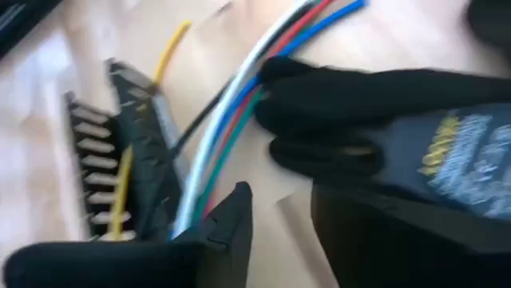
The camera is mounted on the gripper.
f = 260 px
[request] In the gripper's own coordinates, how far up or down is the black glove at pixel (399, 96) from its approach axis (millimeters)? Return JSON. Positive means up.
[reply] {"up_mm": 33}
[request] how far left-right is the black glove at pixel (399, 96) relative to the hand
Give it in millimeters. Return JSON. Count right as positive.
[reply] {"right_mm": 60}
[request] How far does the hand have to reach forward to get level with the black glove at pixel (399, 96) (millimeters)? Return JSON.
[reply] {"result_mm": 31}
